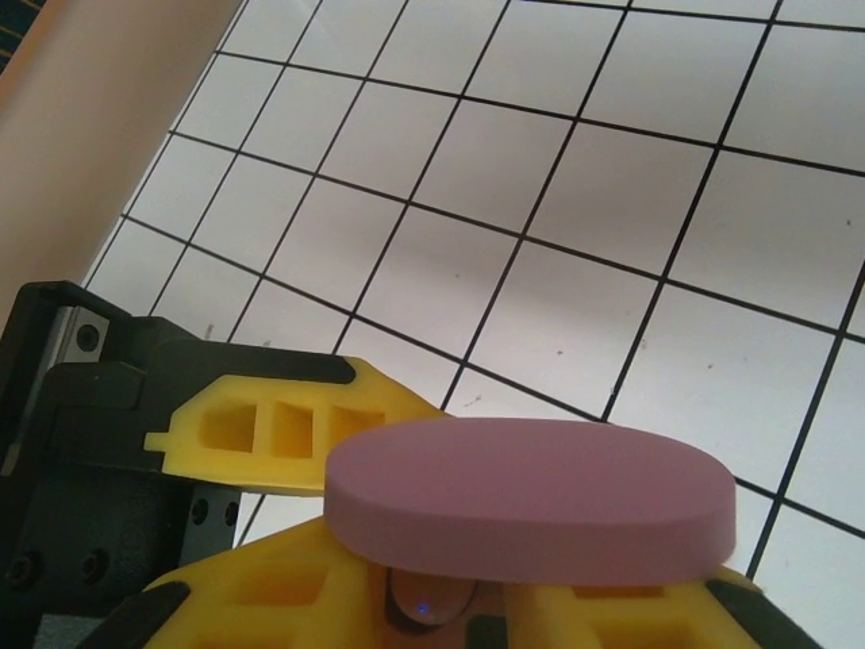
> For moving the lid to the small rounded earbud, state the direction in the image: up or down.
down
> Would the lid be to the left of the fingers in this picture?
no
